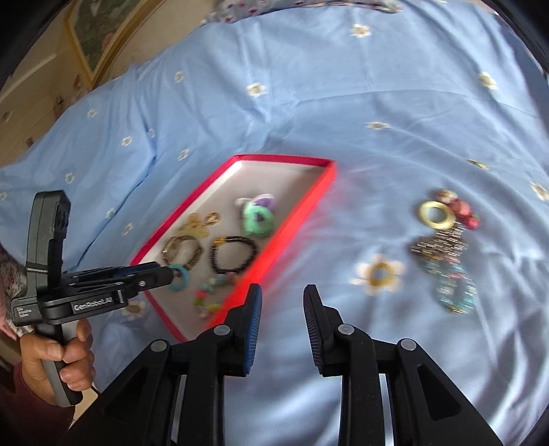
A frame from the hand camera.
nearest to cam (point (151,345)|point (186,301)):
Point (151,345)
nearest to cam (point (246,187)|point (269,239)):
Point (269,239)
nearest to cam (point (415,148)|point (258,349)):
Point (258,349)
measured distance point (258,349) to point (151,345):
4.4 inches
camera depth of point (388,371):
2.4 inches
